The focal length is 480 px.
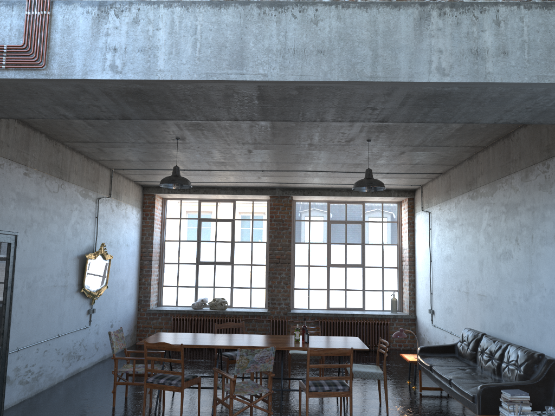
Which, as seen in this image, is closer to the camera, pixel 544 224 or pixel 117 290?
pixel 544 224

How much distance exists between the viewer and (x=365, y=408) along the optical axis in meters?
6.73

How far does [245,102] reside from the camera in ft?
14.2

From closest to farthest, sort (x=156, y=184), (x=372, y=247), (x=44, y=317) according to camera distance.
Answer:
(x=44, y=317), (x=156, y=184), (x=372, y=247)

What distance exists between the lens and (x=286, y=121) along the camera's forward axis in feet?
15.9

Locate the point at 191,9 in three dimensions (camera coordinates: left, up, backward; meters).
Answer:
(0.69, 1.60, -3.88)

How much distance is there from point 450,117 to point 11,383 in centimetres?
648

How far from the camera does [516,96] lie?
13.3 feet

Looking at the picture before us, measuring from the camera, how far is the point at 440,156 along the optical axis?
8345 mm

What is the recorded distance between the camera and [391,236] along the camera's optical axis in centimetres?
1271

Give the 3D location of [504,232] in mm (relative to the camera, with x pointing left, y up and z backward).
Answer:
(-3258, -346, -6903)

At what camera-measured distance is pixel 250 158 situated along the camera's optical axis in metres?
8.76

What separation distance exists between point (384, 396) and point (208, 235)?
6809 mm

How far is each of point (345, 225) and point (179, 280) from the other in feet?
15.2

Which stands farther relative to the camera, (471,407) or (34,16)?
(471,407)

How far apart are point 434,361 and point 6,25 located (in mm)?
6740

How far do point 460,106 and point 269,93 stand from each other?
1.74 meters

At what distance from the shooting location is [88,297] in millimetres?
8841

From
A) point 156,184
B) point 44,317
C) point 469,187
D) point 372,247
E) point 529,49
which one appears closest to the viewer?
point 529,49

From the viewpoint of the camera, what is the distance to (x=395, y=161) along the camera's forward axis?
876 centimetres

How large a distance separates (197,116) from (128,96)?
761mm

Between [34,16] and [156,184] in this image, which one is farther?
[156,184]

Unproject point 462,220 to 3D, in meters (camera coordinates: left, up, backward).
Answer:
(-3.31, -0.22, -8.59)
